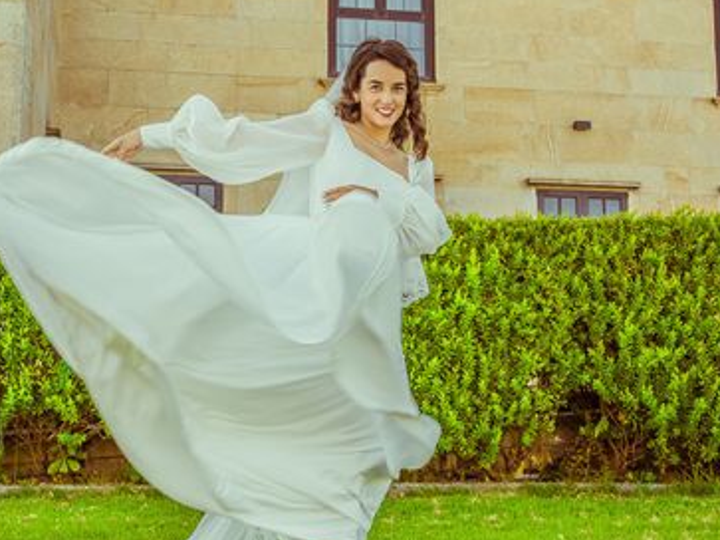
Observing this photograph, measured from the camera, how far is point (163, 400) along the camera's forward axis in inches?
163

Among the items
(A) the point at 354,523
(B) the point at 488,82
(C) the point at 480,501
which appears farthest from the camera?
(B) the point at 488,82

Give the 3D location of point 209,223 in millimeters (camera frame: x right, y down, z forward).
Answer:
(-533, -165, 4112)

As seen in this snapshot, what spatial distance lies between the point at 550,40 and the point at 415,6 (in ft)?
6.18

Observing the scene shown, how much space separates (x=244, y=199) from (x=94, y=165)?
1071 centimetres

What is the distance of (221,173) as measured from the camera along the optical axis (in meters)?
5.16

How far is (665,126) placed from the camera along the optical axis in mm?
16104

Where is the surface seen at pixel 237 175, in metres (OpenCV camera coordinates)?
(-0.55, -0.42, 5.20)

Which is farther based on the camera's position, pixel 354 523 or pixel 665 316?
pixel 665 316

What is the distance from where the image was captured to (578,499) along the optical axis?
27.7ft

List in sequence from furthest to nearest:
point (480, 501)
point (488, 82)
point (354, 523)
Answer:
1. point (488, 82)
2. point (480, 501)
3. point (354, 523)

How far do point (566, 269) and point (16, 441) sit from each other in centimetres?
452

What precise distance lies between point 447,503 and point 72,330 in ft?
15.0

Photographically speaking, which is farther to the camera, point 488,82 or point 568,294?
point 488,82

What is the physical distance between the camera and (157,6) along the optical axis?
14.8 meters

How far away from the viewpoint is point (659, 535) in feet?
22.2

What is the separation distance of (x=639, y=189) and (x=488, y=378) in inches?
296

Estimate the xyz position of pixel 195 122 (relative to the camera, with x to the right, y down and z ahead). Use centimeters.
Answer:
(-71, -64, 502)

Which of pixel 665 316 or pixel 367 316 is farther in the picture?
pixel 665 316

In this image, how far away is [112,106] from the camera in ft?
48.1

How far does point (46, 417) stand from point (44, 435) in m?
0.15

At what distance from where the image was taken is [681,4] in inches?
642

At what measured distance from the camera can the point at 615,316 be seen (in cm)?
930
